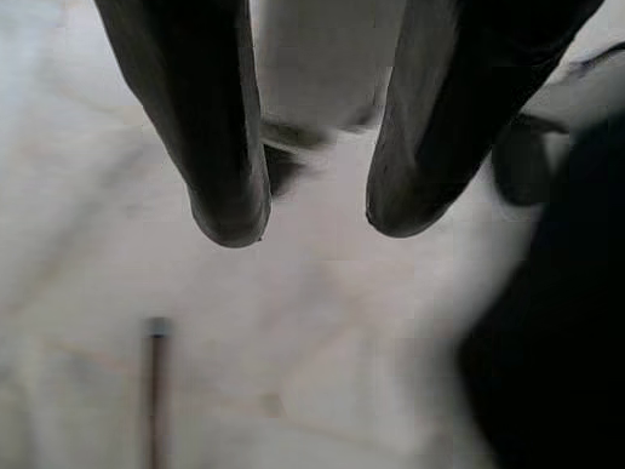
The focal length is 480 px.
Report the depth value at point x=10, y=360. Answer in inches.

23.1in

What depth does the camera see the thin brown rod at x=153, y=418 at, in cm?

59.9cm

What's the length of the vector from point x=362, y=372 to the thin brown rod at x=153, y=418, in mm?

280mm

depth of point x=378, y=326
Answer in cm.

63.3cm

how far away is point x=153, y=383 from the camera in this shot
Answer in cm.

59.8cm

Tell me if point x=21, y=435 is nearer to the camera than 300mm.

nope

